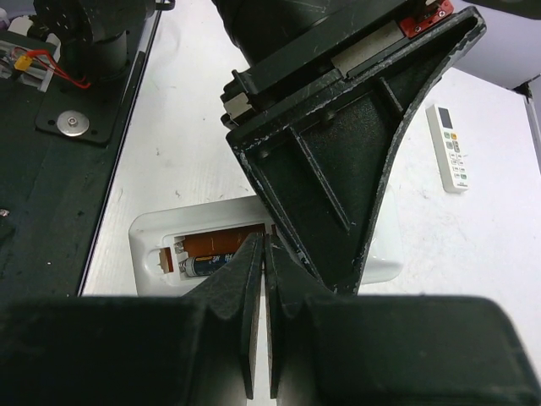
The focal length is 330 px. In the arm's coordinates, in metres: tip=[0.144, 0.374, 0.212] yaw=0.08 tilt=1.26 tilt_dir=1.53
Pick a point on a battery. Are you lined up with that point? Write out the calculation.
Battery: at (196, 266)
Where the gripper would land, going straight down: (262, 243)
Offset right in the picture: about -0.025 m
Offset up in the picture: about -0.008 m
Picture right, in the arm's axes = (cos(yaw), sin(yaw)) = (cos(0.08), sin(0.08)) = (0.997, 0.080)
Picture up, in the arm's axes = (-sin(yaw), cos(yaw)) = (-0.080, 0.997)
Move = offset right * picture right + offset up * picture up = -0.025 * (0.997, 0.080) + (-0.008) * (-0.080, 0.997) = (-0.024, -0.010) m
New position = tip + move = (0.144, 0.374) + (-0.024, -0.010) = (0.120, 0.364) m
Length of the move = sqrt((-0.024)^2 + (-0.010)^2) = 0.026 m
Lined up (within 0.02 m)? 0.026 >= 0.02, so no
